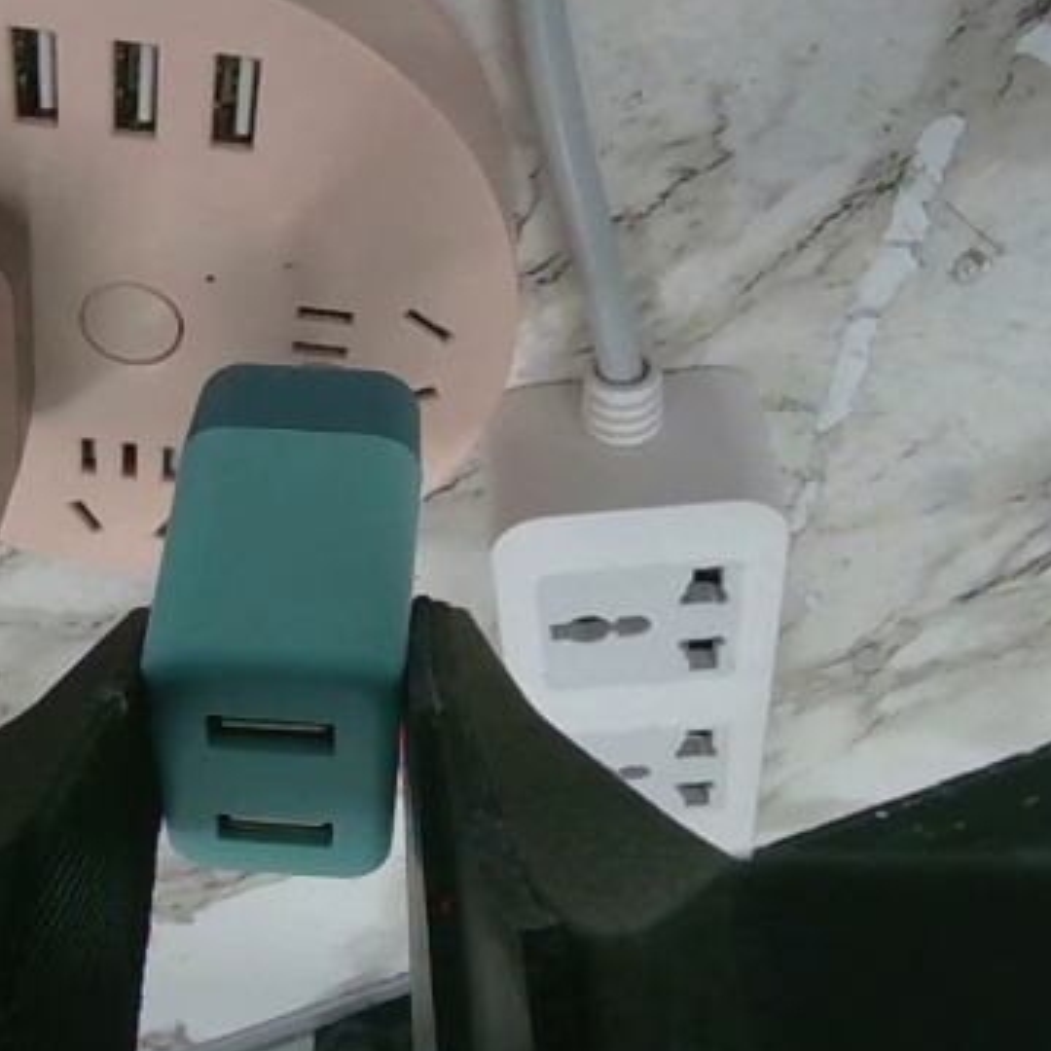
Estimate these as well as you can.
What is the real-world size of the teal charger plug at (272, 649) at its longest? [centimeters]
5.5 centimetres
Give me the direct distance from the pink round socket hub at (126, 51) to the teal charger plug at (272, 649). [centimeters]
7.7 centimetres
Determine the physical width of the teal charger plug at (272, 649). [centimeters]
2.5 centimetres
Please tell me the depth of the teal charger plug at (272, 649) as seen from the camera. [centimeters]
12.0 centimetres
